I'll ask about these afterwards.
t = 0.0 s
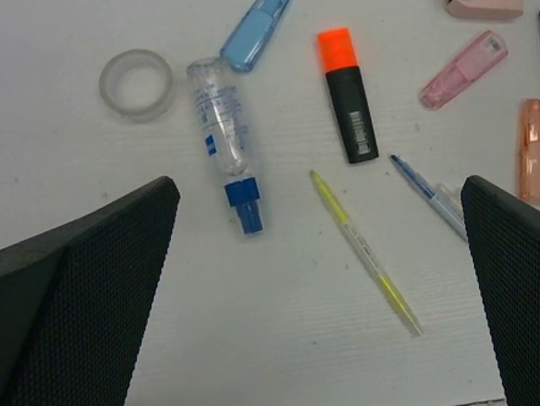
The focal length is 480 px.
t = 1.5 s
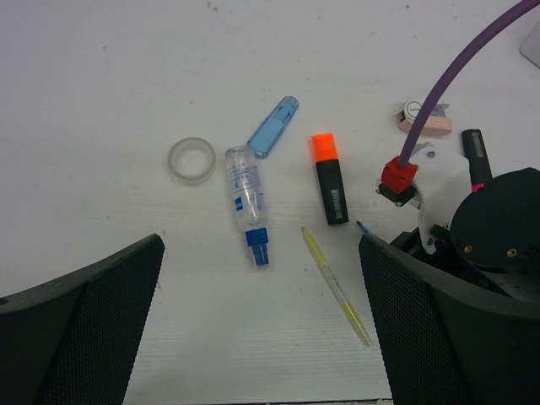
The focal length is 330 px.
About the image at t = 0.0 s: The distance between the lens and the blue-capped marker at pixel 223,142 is thirteen inches.
